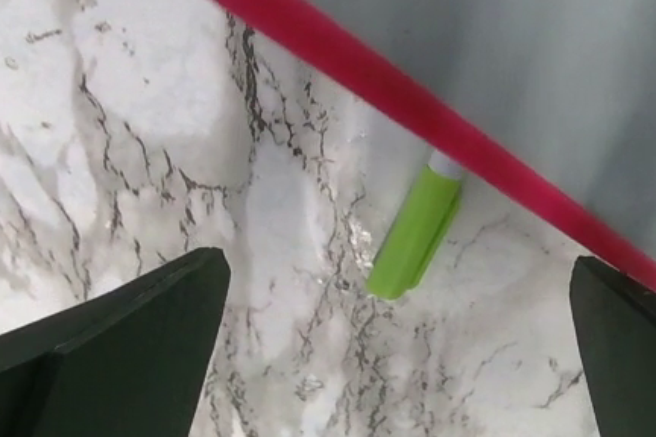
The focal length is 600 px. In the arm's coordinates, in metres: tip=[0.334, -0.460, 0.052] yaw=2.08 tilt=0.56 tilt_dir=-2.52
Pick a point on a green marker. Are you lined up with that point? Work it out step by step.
Green marker: at (416, 231)
Going straight down, the gripper lands at: (400, 236)
Gap right in the image ~ 0.005 m
Gap up in the image ~ 0.002 m
Image right, in the arm's axes = (cos(yaw), sin(yaw)) = (cos(2.08), sin(2.08)) = (-0.487, 0.873)
Image up, in the arm's axes = (-sin(yaw), cos(yaw)) = (-0.873, -0.487)
Move = gap right * image right + gap up * image up = 0.005 * (-0.487, 0.873) + 0.002 * (-0.873, -0.487) = (-0.004, 0.003) m
New position = tip + move = (0.334, -0.460) + (-0.004, 0.003) = (0.330, -0.457) m
Length of the move = sqrt((-0.004)**2 + 0.003**2) = 0.005 m
Lined up (within 0.02 m)? 0.005 < 0.02, so yes
